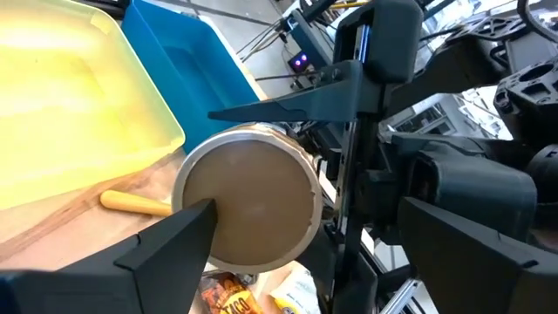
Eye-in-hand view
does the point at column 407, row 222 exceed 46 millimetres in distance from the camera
Yes
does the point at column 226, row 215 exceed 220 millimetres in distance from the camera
No
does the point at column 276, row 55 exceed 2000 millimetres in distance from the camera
Yes
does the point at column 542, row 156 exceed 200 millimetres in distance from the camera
No
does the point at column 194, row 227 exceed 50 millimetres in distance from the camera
Yes
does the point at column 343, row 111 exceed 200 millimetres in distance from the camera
No
